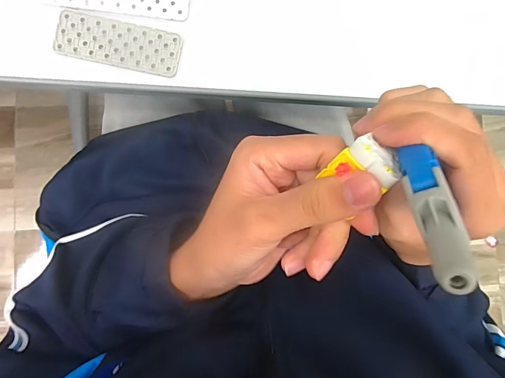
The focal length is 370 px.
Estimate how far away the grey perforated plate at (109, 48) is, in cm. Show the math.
Opposite edges: (55, 30), (180, 58)
Real size ~ 10.5 cm
Size in the image = sqrt((180 - 55)**2 + (58 - 30)**2) = 128 px
Depth = focal length * real size / size in the image = 370 * 10.5 / 128 = 30.4 cm
